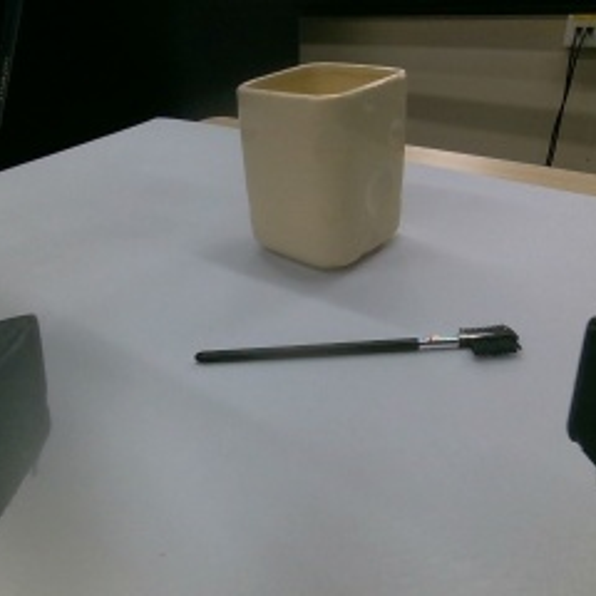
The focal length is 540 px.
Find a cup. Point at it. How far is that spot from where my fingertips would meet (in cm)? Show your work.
Where the fingertips would meet: at (299, 338), depth ≈ 11.2 cm
Cup: at (326, 160), depth ≈ 29.7 cm
Forward = object depth - fingertip depth = 29.7 - 11.2 = 18.5 cm
Right of the fingertips ≈ 3.0 cm
Down from the fingertips ≈ -8.5 cm
Total distance = √(forward² + right² + down²) = √(18.5² + 3.0² + (-8.5)²) = 20.6 cm
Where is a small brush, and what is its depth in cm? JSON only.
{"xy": [361, 346], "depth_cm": 27.4}
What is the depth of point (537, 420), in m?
0.226
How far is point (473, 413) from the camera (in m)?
0.234
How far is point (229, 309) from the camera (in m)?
0.321
